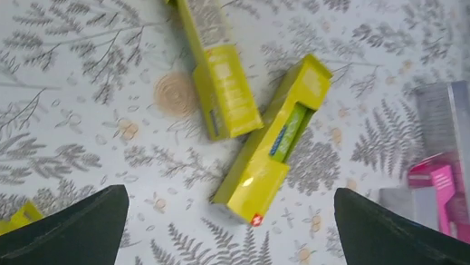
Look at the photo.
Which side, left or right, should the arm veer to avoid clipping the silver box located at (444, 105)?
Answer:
left
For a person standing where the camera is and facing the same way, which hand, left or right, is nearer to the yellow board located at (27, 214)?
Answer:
left
